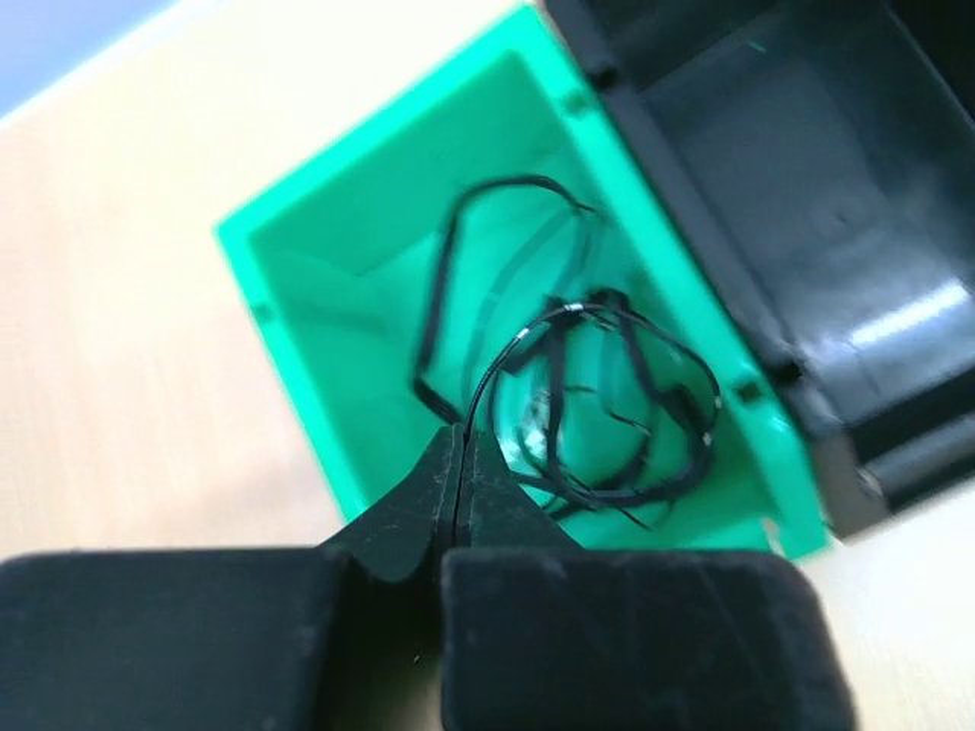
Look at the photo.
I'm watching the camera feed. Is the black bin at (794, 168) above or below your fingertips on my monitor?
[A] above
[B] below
A
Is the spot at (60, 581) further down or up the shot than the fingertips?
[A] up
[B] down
B
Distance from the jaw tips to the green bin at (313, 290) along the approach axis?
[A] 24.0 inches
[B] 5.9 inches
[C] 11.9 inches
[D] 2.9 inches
D
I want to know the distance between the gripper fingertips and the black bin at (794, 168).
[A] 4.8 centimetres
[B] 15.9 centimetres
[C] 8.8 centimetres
B
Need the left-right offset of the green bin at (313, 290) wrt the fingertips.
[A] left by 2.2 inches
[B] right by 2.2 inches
A
